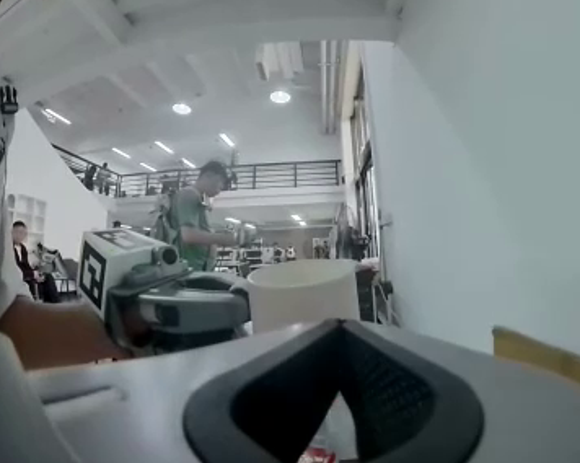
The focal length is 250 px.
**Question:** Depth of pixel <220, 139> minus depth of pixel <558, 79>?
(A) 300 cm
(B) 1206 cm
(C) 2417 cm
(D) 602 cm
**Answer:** (D)

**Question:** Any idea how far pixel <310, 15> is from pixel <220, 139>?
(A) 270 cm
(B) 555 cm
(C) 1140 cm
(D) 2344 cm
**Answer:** (B)

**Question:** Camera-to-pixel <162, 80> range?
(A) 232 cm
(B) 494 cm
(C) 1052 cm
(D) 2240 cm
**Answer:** (B)

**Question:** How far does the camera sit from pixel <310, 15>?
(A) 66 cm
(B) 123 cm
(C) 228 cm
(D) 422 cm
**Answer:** (B)

